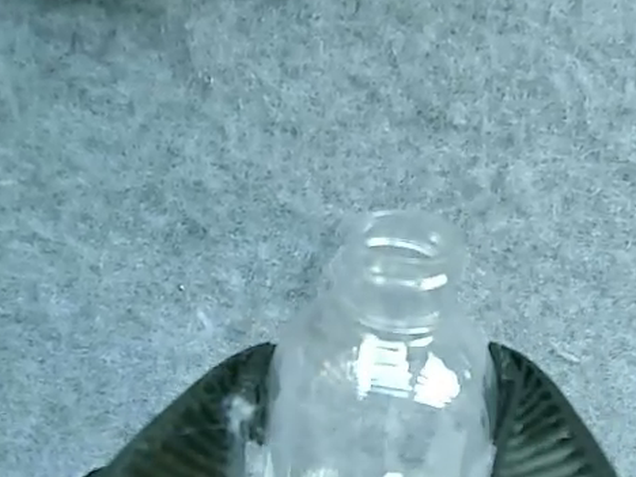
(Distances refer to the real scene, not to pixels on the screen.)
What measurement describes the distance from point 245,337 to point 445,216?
9.1 cm

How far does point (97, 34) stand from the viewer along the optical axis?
0.726 ft

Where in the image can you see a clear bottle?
(382, 332)

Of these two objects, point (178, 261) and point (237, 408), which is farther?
point (178, 261)

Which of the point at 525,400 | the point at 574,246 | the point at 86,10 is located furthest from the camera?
the point at 574,246

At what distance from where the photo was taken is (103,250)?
9.19 inches

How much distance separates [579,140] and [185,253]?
0.518 feet

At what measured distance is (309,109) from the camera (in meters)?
0.23

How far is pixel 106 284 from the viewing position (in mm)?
236

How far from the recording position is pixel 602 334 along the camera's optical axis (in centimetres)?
24.7

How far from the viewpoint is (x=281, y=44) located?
22.4 cm

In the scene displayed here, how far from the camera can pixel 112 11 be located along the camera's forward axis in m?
0.22

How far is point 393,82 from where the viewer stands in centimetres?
22.8

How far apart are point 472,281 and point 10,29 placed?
19.0cm

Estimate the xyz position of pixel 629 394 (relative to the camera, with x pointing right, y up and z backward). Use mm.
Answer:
(133, -67, -252)

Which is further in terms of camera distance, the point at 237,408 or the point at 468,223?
the point at 468,223

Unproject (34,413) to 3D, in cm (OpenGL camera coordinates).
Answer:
(-10.8, -6.7, -24.2)

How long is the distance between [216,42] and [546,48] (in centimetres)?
12.2
